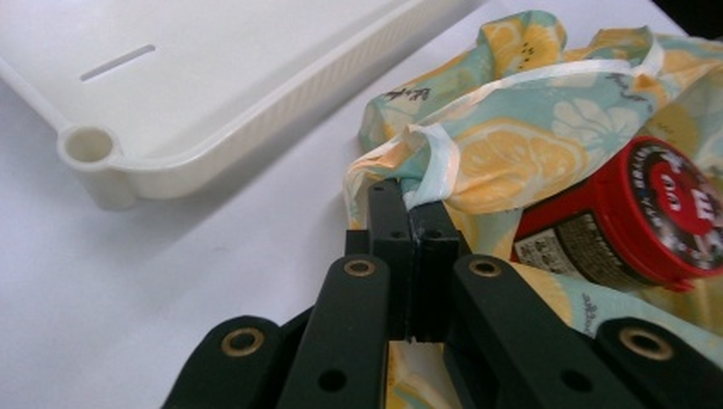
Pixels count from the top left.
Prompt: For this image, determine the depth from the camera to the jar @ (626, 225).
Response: 0.147 meters

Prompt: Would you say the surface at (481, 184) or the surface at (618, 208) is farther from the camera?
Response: the surface at (618, 208)

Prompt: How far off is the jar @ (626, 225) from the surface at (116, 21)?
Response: 0.246 meters

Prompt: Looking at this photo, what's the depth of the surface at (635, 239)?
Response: 0.146 meters

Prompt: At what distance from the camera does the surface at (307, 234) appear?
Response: 0.171 meters

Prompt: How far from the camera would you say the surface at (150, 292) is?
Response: 0.140 meters

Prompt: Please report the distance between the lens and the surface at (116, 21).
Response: 0.176 meters

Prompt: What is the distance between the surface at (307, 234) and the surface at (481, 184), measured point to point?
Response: 0.083 meters

